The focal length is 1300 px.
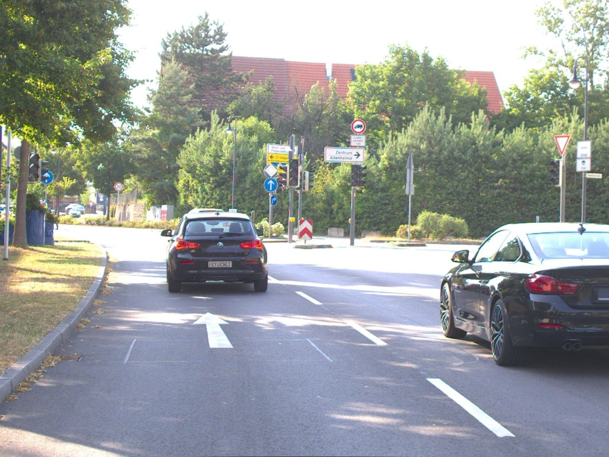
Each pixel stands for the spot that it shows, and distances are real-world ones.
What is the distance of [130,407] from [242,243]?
12690 mm

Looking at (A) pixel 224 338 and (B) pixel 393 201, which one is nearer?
(A) pixel 224 338

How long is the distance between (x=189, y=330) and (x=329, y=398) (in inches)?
234

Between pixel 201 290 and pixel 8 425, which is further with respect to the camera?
pixel 201 290

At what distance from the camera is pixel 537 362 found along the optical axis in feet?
39.6

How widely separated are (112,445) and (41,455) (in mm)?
502

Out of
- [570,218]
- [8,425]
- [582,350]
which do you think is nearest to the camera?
[8,425]

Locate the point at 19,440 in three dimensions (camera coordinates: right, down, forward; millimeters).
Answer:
(-1874, 1388, 8572)

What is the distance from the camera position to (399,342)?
49.1ft

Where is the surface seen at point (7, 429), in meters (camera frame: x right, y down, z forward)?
(-2.04, 1.37, 8.93)

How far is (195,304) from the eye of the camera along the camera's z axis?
20.2m

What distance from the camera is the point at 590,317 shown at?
11.4 m

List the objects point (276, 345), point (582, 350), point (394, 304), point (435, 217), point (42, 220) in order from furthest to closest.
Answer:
point (435, 217), point (42, 220), point (394, 304), point (276, 345), point (582, 350)

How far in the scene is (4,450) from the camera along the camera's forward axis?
822cm

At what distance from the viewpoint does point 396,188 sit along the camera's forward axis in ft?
239

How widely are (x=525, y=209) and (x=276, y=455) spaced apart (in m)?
62.6

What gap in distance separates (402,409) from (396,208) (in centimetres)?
6264

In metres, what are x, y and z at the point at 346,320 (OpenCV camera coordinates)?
(0.58, 1.26, 18.00)

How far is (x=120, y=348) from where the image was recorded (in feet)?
45.9

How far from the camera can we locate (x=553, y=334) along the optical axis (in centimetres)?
1142

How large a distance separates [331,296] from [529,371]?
10.3 meters

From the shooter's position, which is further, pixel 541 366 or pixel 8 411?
pixel 541 366

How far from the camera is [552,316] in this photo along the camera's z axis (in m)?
11.5
